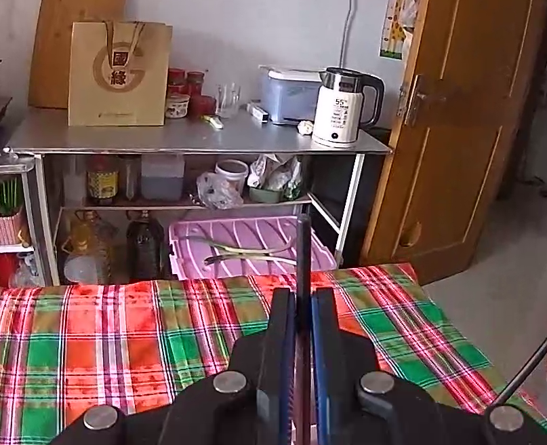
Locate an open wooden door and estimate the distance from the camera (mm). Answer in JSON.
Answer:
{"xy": [473, 55], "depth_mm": 1352}

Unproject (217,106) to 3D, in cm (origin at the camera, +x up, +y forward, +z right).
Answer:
(42.3, 148.9, -21.2)

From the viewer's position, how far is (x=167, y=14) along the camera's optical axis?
1.339 metres

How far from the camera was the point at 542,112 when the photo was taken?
2.997 m

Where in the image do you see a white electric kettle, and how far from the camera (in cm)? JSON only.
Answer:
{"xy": [345, 107], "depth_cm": 124.3}

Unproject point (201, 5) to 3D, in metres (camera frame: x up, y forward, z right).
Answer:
(0.786, 1.361, -0.276)

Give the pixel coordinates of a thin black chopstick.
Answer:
(303,368)

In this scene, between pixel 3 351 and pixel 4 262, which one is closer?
pixel 3 351

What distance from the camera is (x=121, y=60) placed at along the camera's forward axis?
112.3 centimetres

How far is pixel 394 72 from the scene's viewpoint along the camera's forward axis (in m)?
1.763

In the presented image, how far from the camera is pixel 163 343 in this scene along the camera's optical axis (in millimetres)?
534

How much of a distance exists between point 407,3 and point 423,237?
1.061 m

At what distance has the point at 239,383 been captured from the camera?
84 mm

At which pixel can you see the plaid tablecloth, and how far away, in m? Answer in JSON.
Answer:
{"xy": [53, 368], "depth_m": 0.452}

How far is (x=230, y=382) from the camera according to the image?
8.4 cm

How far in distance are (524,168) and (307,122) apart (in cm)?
281.1

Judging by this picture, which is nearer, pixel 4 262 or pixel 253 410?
pixel 253 410

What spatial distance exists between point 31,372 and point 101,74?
94.9cm

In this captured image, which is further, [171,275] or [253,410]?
[171,275]

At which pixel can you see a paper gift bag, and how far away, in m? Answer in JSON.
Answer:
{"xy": [119, 83], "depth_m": 1.159}

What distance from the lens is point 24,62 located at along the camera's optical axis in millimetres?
1230

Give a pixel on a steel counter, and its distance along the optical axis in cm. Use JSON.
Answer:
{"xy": [202, 140], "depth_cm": 121.9}

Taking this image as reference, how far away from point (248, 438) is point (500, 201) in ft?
11.476
